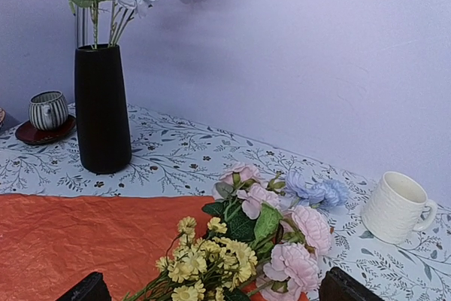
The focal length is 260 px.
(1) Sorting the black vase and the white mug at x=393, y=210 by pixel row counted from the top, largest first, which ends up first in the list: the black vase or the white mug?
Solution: The white mug.
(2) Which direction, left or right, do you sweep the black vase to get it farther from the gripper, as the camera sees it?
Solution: Left.
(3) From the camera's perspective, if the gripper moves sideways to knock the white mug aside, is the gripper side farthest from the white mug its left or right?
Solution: Left.
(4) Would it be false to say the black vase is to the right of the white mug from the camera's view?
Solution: Yes.
